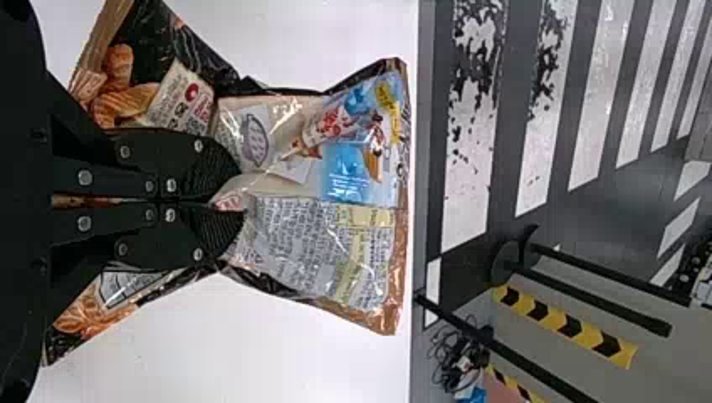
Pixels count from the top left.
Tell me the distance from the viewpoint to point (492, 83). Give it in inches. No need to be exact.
73 in from the camera.

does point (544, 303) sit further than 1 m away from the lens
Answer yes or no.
Yes

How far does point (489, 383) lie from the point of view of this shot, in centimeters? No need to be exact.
It's roughly 267 cm from the lens.

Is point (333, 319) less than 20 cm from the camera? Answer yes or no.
No

